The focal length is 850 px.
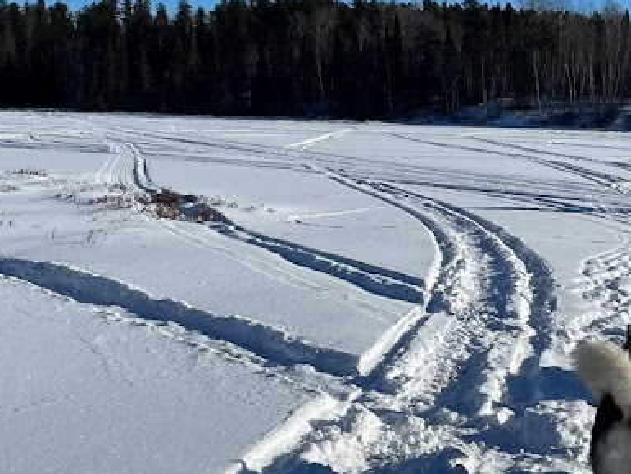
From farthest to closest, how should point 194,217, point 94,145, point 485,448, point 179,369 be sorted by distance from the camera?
point 94,145 > point 194,217 > point 179,369 > point 485,448

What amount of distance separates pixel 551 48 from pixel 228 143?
45.4m

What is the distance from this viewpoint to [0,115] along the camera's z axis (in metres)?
57.8

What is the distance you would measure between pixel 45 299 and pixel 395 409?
479 centimetres

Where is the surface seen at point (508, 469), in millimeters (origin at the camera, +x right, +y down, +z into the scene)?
(1155, 1377, 5061)

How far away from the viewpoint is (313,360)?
23.4 feet

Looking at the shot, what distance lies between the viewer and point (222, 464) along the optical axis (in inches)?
200

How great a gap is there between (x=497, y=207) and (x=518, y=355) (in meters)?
9.58

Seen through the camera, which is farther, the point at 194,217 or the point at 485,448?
the point at 194,217

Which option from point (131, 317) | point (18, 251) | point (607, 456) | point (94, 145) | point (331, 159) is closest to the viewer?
point (607, 456)

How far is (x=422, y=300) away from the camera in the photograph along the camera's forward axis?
906 cm

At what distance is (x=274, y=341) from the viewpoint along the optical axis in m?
7.63

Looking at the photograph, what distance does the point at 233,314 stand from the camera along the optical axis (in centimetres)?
842

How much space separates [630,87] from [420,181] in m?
58.4

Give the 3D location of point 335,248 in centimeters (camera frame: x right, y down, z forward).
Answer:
(30, 15, 1202)

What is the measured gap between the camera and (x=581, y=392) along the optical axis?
6.20 meters

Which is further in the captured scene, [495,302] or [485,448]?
[495,302]

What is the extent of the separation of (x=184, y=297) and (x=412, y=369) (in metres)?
3.17

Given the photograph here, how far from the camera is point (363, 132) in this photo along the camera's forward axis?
140 ft

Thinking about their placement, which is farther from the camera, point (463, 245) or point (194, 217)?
point (194, 217)

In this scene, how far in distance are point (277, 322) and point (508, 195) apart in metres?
11.4

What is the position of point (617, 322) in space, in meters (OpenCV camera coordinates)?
(2.93, 0.84, 8.05)

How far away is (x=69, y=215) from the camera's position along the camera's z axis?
15515 mm
